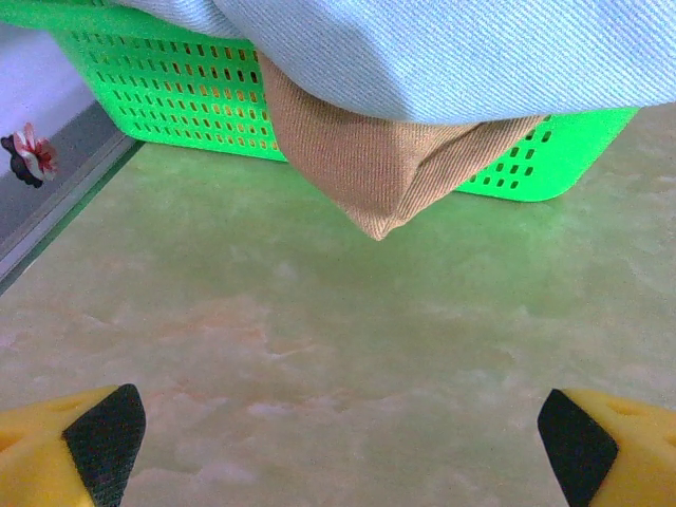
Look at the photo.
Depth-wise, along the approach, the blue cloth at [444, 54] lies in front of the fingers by 6.2 centimetres.
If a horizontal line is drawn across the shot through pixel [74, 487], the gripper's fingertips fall above it.
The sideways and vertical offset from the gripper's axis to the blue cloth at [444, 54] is 2.8 centimetres right and 6.5 centimetres up.
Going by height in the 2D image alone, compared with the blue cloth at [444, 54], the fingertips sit lower.
